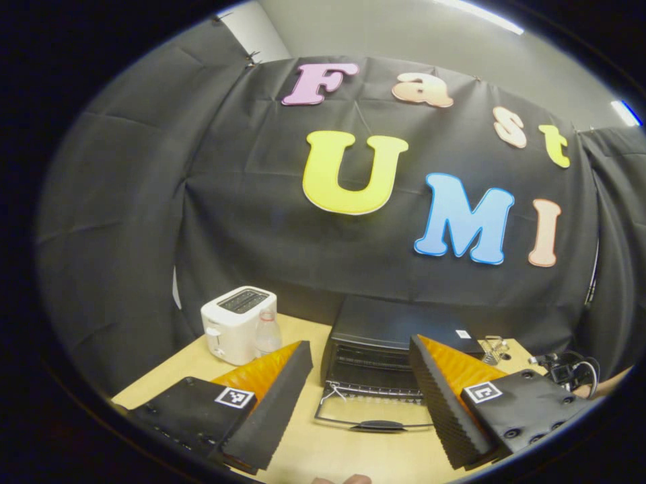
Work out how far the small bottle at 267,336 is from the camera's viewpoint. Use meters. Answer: about 0.42 m
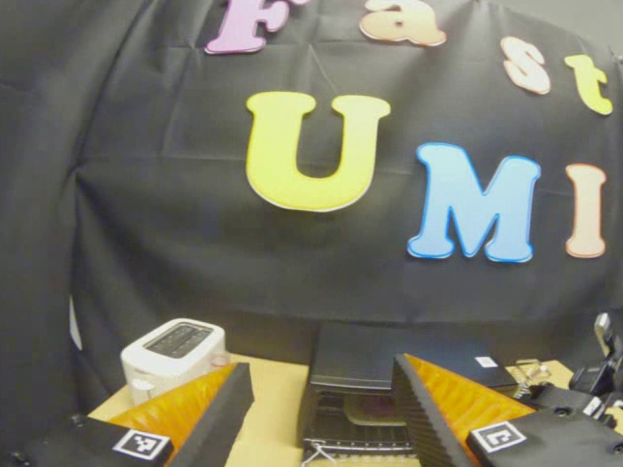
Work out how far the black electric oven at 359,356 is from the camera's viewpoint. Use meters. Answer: about 0.49 m
